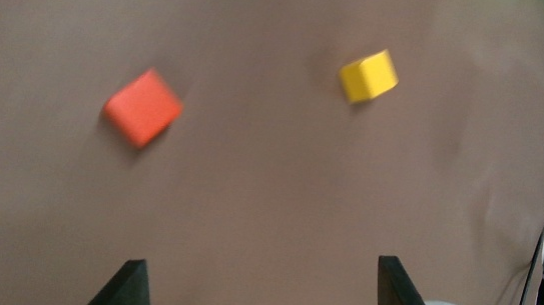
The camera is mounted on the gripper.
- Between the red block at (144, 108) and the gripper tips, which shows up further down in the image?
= the gripper tips
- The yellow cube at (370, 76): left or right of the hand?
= right
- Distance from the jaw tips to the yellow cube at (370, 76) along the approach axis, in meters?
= 0.359
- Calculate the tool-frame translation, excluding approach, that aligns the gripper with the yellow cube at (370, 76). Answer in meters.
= right 0.116 / up 0.087
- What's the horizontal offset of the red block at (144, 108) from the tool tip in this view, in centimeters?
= left 12.7
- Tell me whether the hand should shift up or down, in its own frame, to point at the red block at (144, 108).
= up
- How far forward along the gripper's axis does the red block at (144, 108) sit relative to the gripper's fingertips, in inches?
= 8.1
